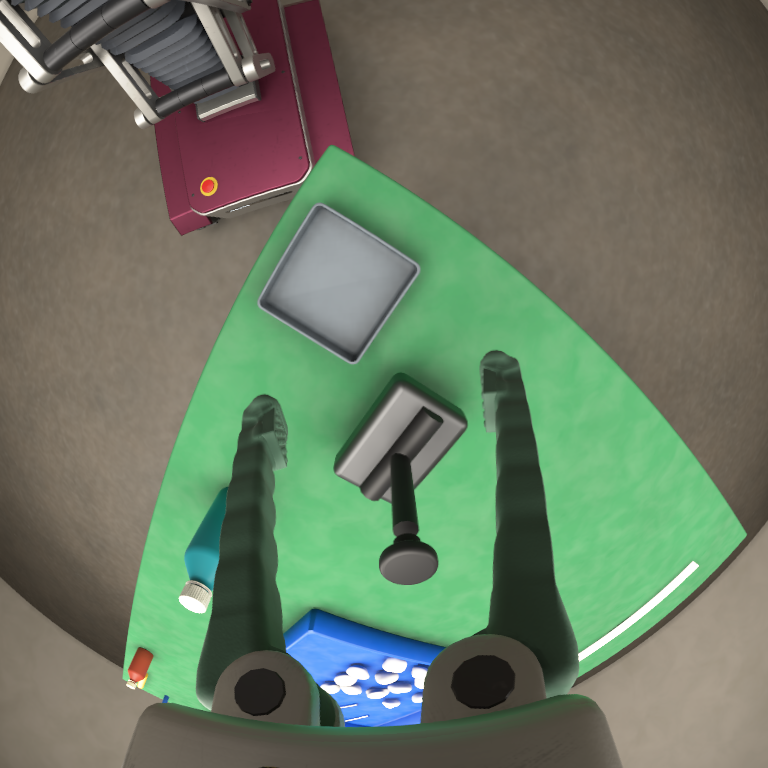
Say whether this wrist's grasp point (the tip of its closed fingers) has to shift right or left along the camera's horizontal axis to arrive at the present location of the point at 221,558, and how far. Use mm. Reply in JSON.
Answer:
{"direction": "left", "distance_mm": 39}

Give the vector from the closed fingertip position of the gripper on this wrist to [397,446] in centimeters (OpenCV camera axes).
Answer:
(1.5, 5.4, 16.4)

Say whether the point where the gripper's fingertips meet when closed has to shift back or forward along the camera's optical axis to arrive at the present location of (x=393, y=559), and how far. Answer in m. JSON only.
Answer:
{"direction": "forward", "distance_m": 0.037}

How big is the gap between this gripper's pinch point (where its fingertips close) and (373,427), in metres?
0.176

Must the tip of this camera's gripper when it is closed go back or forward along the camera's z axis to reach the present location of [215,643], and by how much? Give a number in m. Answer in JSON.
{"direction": "back", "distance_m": 0.122}

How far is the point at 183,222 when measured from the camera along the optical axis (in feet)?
2.632

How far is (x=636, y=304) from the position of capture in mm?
1064

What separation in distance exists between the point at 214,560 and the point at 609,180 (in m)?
1.418

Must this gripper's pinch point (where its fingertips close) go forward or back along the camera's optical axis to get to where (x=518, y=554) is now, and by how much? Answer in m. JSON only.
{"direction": "back", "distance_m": 0.112}

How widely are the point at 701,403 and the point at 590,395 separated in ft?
4.827

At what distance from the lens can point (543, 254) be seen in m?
1.013

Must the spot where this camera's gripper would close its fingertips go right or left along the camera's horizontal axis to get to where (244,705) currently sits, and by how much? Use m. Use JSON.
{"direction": "left", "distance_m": 0.020}

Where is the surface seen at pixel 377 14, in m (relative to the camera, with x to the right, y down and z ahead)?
(-0.021, -1.183, 0.711)

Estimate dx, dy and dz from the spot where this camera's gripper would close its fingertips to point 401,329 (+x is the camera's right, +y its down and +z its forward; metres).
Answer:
(0.020, -0.063, 0.201)

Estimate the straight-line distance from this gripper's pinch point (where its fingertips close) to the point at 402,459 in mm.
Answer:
166

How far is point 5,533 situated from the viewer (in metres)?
1.643

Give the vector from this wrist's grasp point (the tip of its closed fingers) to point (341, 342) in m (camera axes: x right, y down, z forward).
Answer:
(-0.043, -0.049, 0.201)

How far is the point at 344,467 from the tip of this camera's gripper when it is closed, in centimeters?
20.8

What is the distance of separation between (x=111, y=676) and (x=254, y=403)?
4.966 meters

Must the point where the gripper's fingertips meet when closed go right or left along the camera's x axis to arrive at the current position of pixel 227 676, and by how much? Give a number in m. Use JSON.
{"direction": "left", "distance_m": 0.025}
